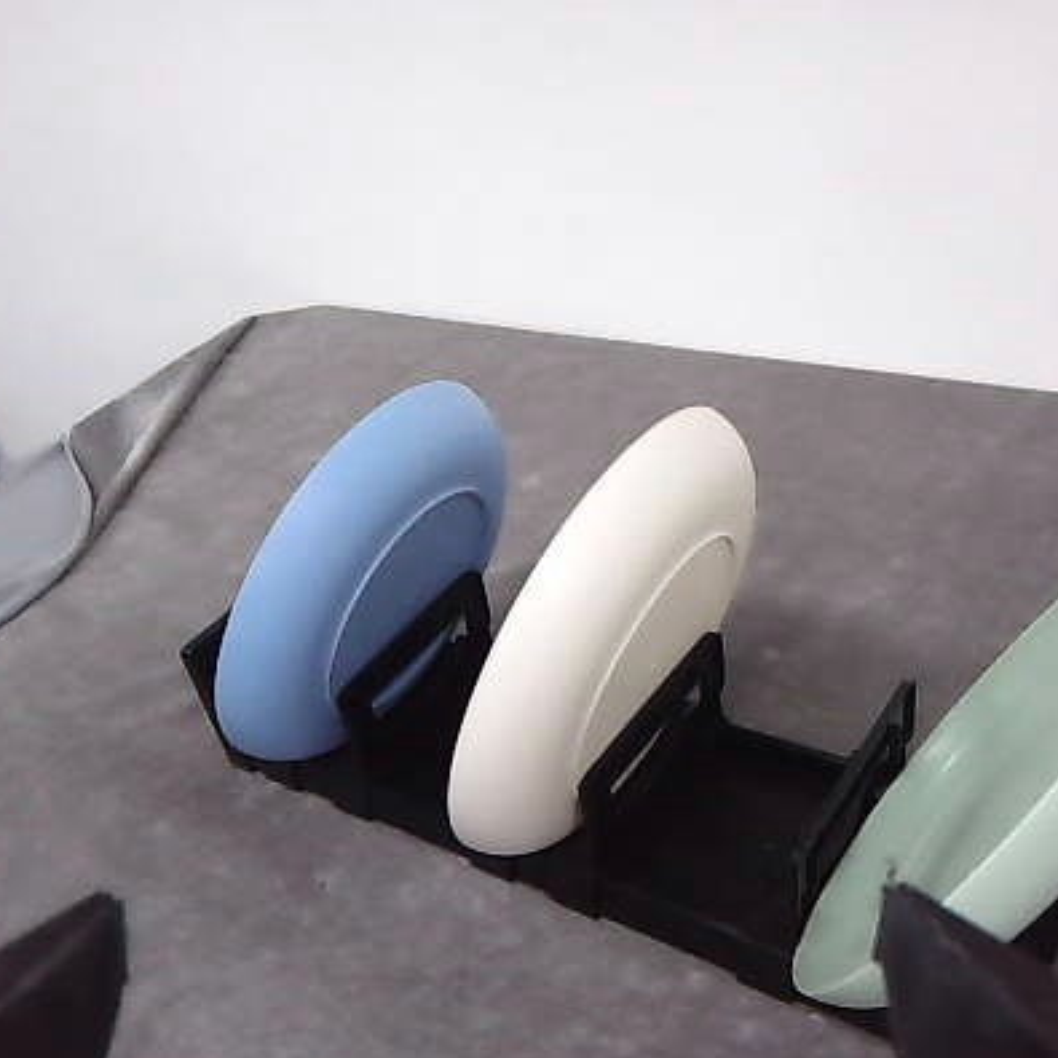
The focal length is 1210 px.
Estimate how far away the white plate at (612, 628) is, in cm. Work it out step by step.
Physical span ≈ 19.3 cm
Edge pixels: (467, 847), (735, 431)
Span in the image = √((735 - 467)² + (847 - 431)²) = 495 px
Distance = focal length · physical span / span in the image = 1210 · 19.3 / 495 = 47.2 cm
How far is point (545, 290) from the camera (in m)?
0.98
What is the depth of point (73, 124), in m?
1.21
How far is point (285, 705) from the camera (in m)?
0.53
